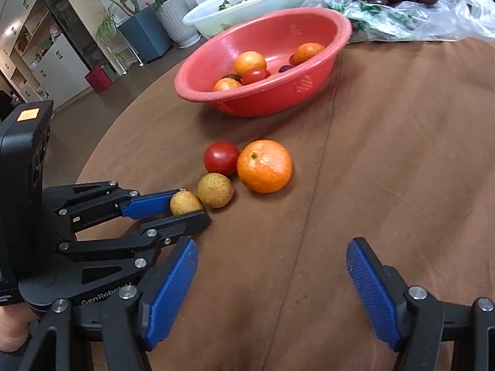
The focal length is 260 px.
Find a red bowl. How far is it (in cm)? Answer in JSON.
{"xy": [275, 36], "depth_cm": 30.8}
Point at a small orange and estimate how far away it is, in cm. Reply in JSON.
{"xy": [264, 164], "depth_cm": 17.5}
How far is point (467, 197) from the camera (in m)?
0.135
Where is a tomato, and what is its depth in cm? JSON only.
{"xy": [249, 76], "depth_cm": 26.2}
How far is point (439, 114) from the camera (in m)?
0.182
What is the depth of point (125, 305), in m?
0.064
